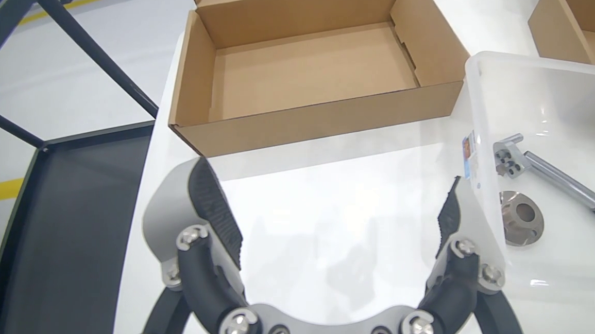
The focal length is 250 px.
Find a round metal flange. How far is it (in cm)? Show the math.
Position in the image: (522, 216)
Edge pixels: (519, 193), (526, 245)
Size in the image = sqrt((526 - 519)**2 + (245 - 193)**2) = 52 px
Actual size ~ 5.2 cm
Depth = focal length * actual size / size in the image = 250 * 5.2 / 52 = 25.0 cm
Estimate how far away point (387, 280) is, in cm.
22.9
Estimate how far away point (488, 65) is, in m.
0.219
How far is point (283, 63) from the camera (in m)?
0.364
